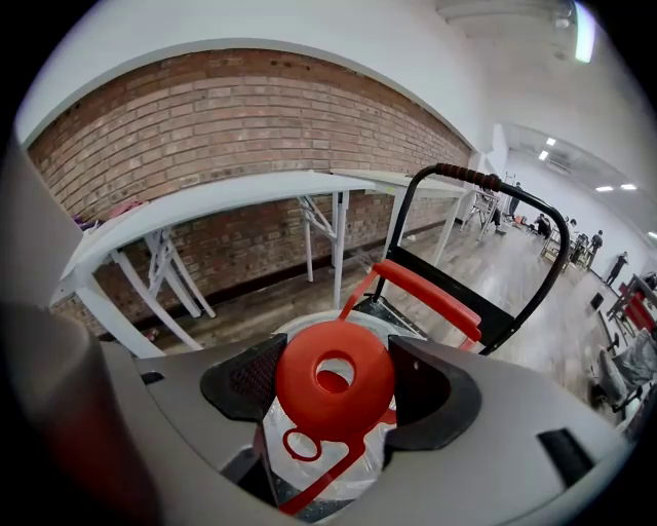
depth reading for point column 407, row 170 - 126 centimetres
point column 412, row 235 depth value - 185 centimetres
direct distance point column 407, row 170–point column 376, row 141 - 48 centimetres
point column 268, row 231 distance from viewpoint - 91 centimetres
